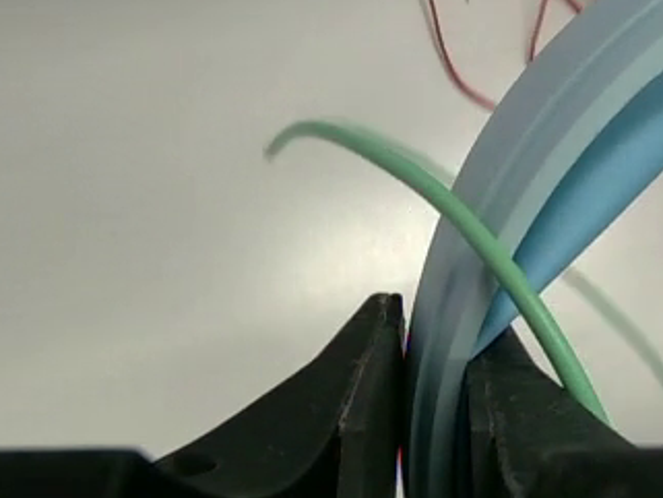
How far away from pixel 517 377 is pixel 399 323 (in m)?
0.037

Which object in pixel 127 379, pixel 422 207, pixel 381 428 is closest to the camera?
pixel 381 428

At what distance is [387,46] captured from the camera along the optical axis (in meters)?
0.575

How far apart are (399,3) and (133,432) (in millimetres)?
341

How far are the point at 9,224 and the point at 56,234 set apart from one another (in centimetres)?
2.9

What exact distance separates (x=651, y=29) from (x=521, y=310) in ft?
0.139

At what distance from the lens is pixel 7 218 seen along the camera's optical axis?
53.1 cm

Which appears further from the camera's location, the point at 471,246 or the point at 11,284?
the point at 11,284

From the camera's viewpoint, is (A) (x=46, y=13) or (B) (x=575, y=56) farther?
(A) (x=46, y=13)

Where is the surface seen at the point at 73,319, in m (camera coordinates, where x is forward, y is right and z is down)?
(0.515, -0.151, 0.042)

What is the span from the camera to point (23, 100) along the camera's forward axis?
55.3 cm

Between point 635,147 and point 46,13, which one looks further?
point 46,13

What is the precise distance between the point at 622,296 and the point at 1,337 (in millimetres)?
389

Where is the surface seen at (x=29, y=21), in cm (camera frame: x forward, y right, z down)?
(56.9, -19.7, -15.1)

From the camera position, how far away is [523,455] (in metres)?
0.075

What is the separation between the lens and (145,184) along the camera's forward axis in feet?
1.772

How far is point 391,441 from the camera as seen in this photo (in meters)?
0.121

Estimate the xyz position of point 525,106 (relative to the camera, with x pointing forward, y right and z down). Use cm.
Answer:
(11.4, 2.8, -2.1)

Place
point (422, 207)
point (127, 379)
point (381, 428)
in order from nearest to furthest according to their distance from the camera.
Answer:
point (381, 428) < point (127, 379) < point (422, 207)

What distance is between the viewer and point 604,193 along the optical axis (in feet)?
0.376

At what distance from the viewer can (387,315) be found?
0.439ft

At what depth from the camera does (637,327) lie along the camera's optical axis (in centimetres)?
52.4

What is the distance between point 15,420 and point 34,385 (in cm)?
2.1
